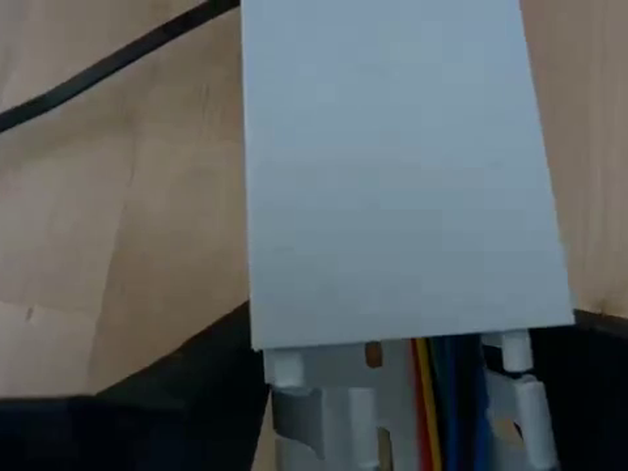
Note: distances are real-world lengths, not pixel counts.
Going straight from point <185, 200> to point <437, 102> covers 76 mm.
Going straight from point <97, 276> to point <517, 308> covers 104 mm.
Going straight from point <50, 43> to point <355, 85> covers 111 mm.
The distance from the camera to point <162, 270> is 117 mm.
